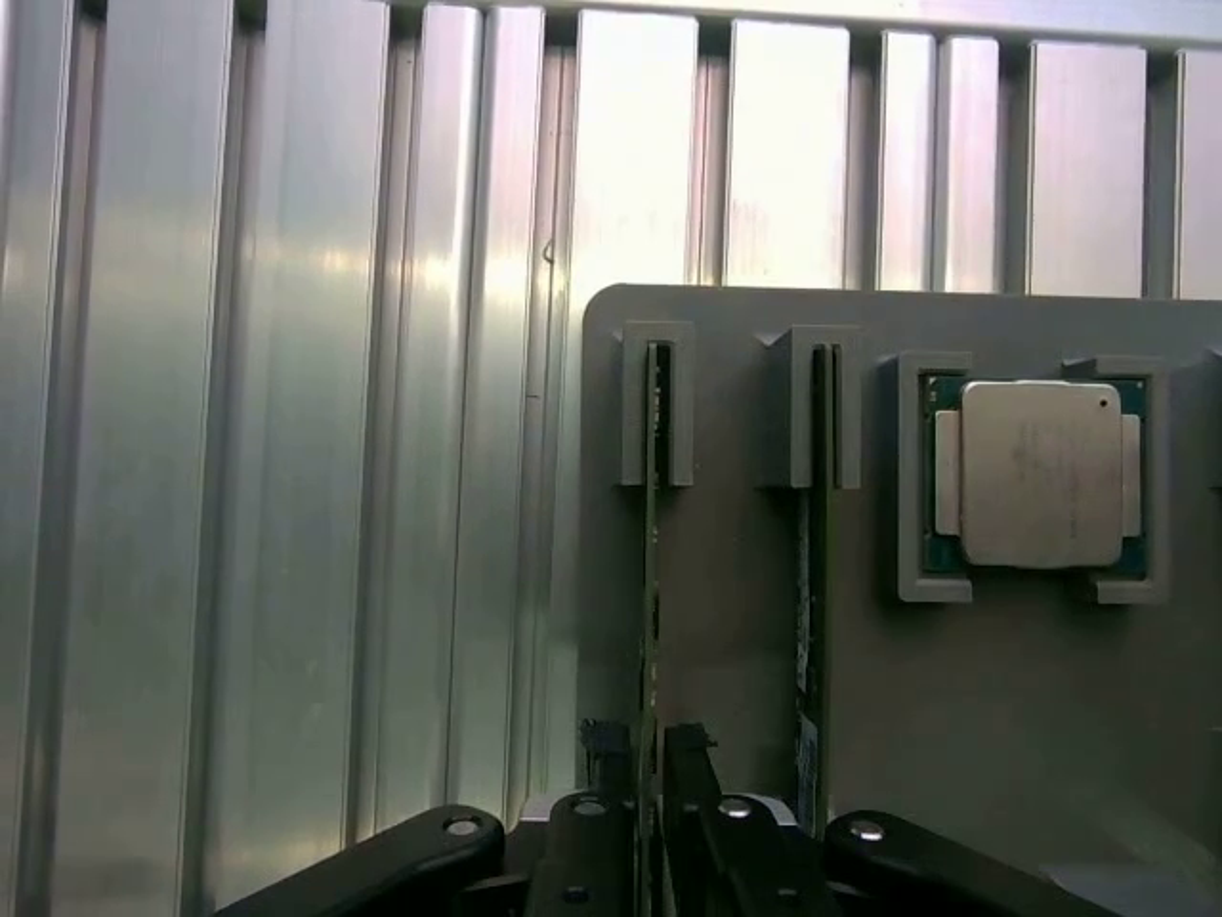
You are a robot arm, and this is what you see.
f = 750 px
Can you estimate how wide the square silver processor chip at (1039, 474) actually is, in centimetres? 3.8
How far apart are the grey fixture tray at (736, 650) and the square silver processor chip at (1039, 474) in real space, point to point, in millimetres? 81
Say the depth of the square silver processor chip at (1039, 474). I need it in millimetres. 171
